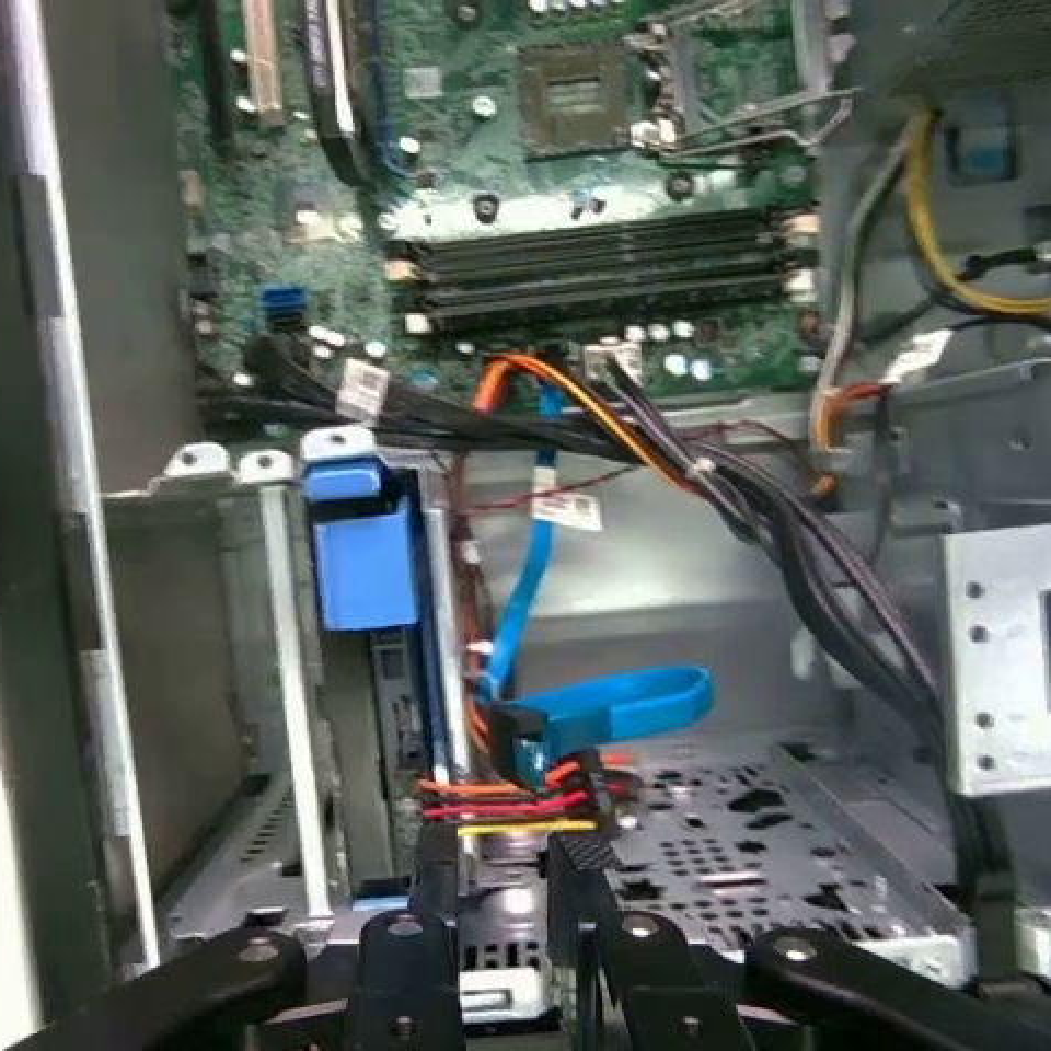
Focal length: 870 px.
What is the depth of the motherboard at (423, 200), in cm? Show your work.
Real size ≈ 24.5 cm
Endpoints: (185, 200), (813, 200)
Size in the image = 813 - 185 = 628 px
Distance = focal length · real size / size in the image = 870 · 24.5 / 628 = 33.9 cm
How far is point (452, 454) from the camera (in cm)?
29.6
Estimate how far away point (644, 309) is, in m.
0.332
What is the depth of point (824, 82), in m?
0.308
